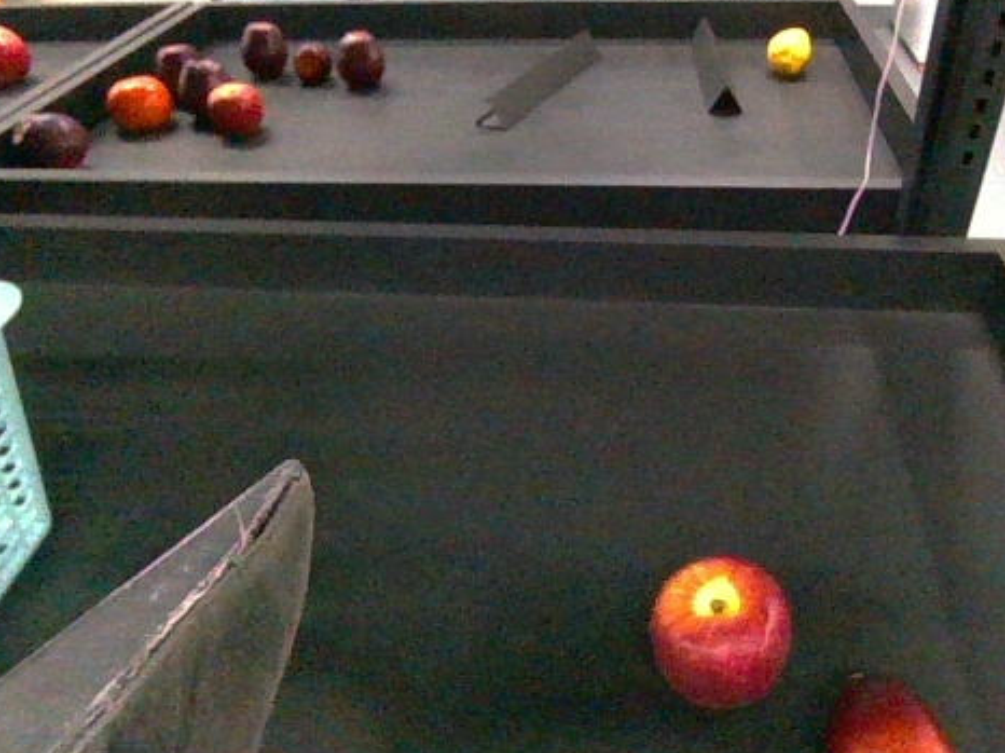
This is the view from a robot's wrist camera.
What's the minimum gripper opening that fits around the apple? 3.1 in
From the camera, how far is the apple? 19.0 in
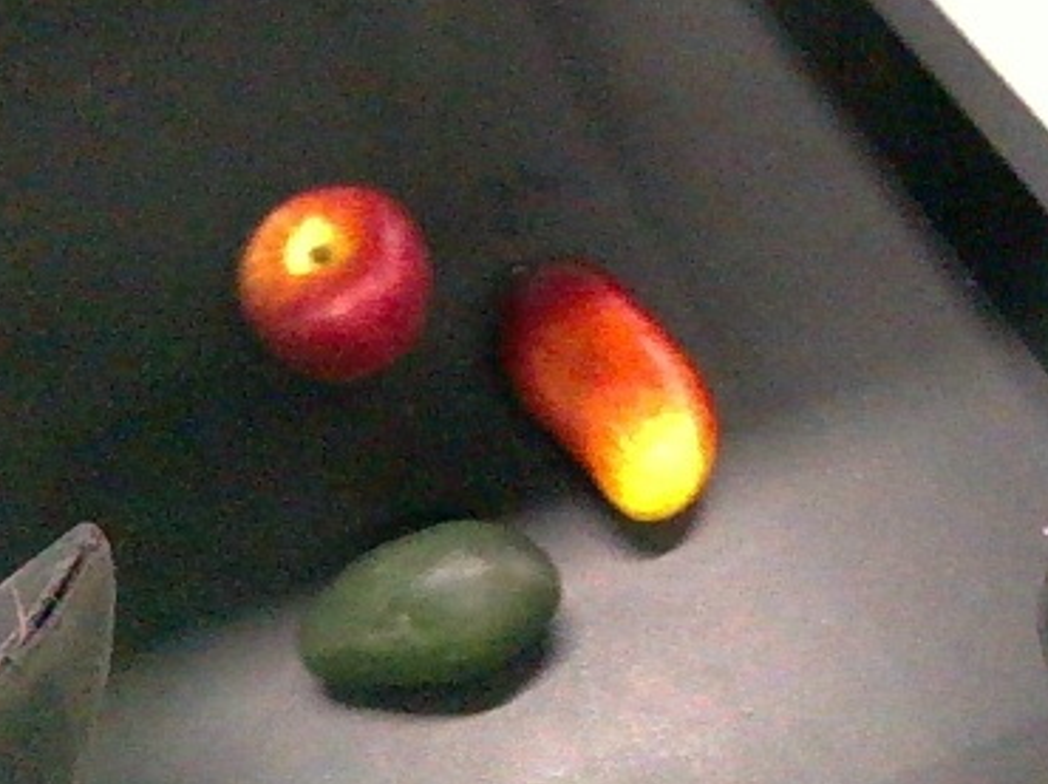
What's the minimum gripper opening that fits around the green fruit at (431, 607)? 2.0 in
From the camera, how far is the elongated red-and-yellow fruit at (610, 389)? 17.1 in
